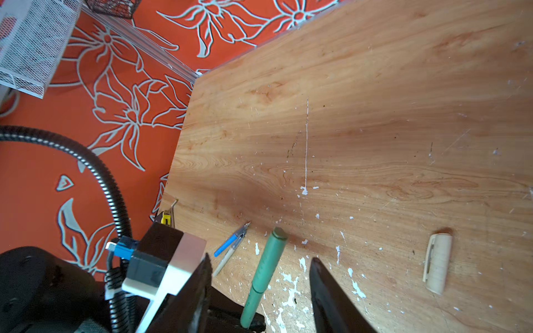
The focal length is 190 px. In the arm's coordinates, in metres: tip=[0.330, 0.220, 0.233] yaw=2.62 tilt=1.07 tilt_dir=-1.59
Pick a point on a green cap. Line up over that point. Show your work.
Green cap: at (265, 266)
Spot straight below the gripper: (366, 254)
Error right in the image ≈ -0.025 m
Error up in the image ≈ -0.003 m
Image right, in the arm's axes = (cos(yaw), sin(yaw)) = (cos(2.62), sin(2.62)) = (-0.867, 0.498)
Image up, in the arm's axes = (-sin(yaw), cos(yaw)) = (-0.498, -0.867)
Move = error right * image right + error up * image up = -0.025 * (-0.867, 0.498) + (-0.003) * (-0.498, -0.867) = (0.023, -0.010) m
New position = tip + move = (0.330, 0.220) + (0.023, -0.010) = (0.353, 0.210) m
Distance to move = sqrt(0.023^2 + (-0.010)^2) = 0.025 m
Lined up before moving (within 0.02 m)? 0.025 >= 0.02, so no
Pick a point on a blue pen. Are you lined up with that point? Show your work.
Blue pen: at (243, 228)
Spot straight below the gripper: (366, 254)
Error right in the image ≈ -0.219 m
Error up in the image ≈ 0.042 m
Image right, in the arm's axes = (cos(yaw), sin(yaw)) = (cos(2.62), sin(2.62)) = (-0.867, 0.498)
Image up, in the arm's axes = (-sin(yaw), cos(yaw)) = (-0.498, -0.867)
Move = error right * image right + error up * image up = -0.219 * (-0.867, 0.498) + 0.042 * (-0.498, -0.867) = (0.169, -0.145) m
New position = tip + move = (0.330, 0.220) + (0.169, -0.145) = (0.499, 0.075) m
Distance to move = sqrt(0.169^2 + (-0.145)^2) = 0.223 m
Lined up (within 0.02 m)? 0.223 >= 0.02, so no
